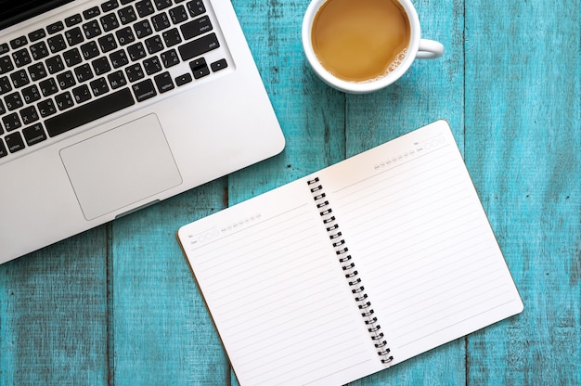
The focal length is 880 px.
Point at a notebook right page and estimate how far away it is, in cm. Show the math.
Pixel: (421, 241)
Edges: (382, 145), (458, 336)
Size in pixels = √((458 − 382)² + (336 − 145)²) = 206 px
Actual size ≈ 21.2 cm
Distance = focal length × actual size ÷ size in pixels = 880 × 21.2 ÷ 206 = 90.6 cm
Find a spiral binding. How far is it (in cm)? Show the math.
Pixel: (350, 268)
Edges: (313, 179), (387, 363)
Size in pixels = √((387 − 313)² + (363 − 179)²) = 198 px
Actual size ≈ 20.4 cm
Distance = focal length × actual size ÷ size in pixels = 880 × 20.4 ÷ 198 = 90.7 cm
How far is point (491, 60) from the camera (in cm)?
91.5
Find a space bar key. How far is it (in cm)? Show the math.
Pixel: (89, 112)
Edges: (46, 129), (132, 96)
Size in pixels = √((132 − 46)² + (129 − 96)²) = 92 px
Actual size ≈ 9.1 cm
Distance = focal length × actual size ÷ size in pixels = 880 × 9.1 ÷ 92 = 87.0 cm
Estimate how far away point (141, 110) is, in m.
0.873
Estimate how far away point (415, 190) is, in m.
0.904
